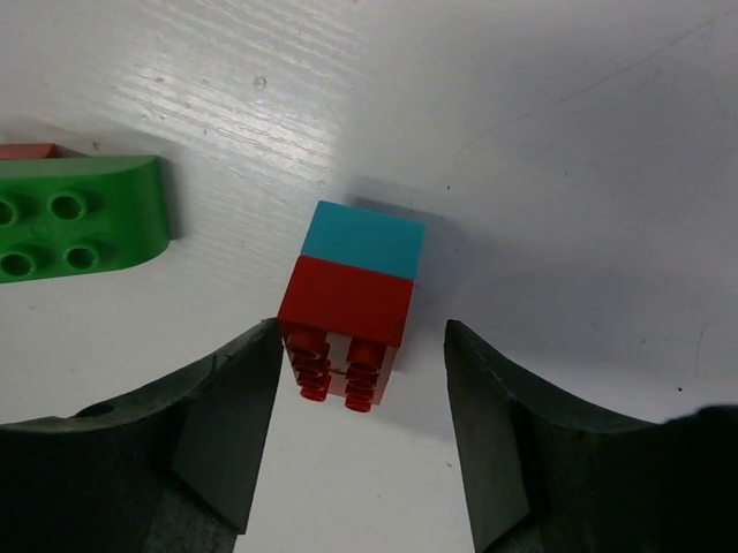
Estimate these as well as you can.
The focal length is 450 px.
After img = np.flipud(img), which side of the light blue brick at (354, 236) is the green brick at (77, 216) on, left or right?
=> Left.
From the camera's view, which side of the green brick at (77, 216) should I push, left or right, to slide it toward the light blue brick at (354, 236)?
=> Left.
